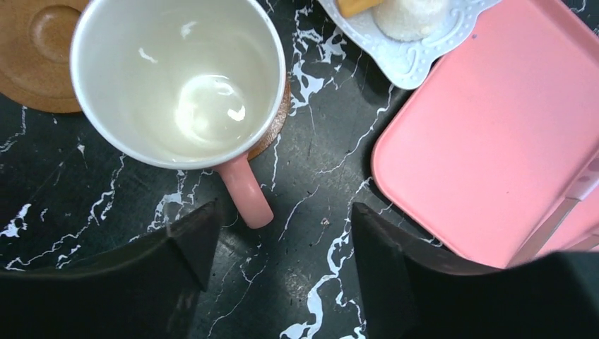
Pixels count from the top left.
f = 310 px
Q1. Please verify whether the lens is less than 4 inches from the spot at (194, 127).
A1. no

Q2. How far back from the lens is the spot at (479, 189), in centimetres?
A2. about 25.8 centimetres

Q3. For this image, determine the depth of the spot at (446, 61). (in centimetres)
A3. about 25.2 centimetres

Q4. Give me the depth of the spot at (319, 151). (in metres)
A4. about 0.242 metres

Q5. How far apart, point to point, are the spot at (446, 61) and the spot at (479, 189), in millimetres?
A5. about 111 millimetres

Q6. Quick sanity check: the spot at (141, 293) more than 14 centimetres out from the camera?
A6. no

